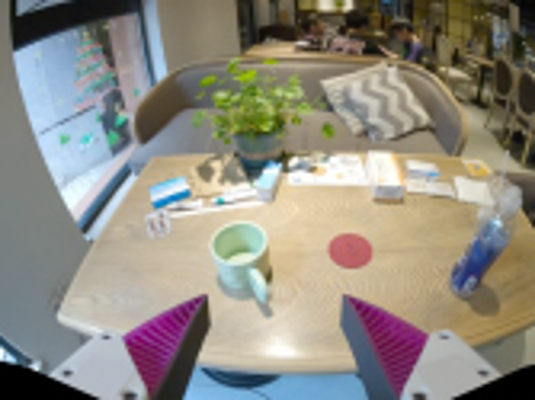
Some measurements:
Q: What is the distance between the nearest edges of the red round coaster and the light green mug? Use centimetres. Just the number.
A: 12.7
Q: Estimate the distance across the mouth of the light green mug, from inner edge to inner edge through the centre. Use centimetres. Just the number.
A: 9.5
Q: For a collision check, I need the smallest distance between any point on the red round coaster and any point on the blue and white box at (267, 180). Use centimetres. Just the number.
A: 18.7
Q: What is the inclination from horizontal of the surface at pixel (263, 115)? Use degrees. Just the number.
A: 48
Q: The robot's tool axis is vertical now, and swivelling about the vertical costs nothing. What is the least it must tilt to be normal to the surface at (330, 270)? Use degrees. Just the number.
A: 0
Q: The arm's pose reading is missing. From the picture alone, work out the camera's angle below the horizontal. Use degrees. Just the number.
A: 40
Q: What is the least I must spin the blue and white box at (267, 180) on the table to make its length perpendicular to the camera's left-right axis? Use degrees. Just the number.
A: 18
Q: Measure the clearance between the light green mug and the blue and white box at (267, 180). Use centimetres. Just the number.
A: 15.5
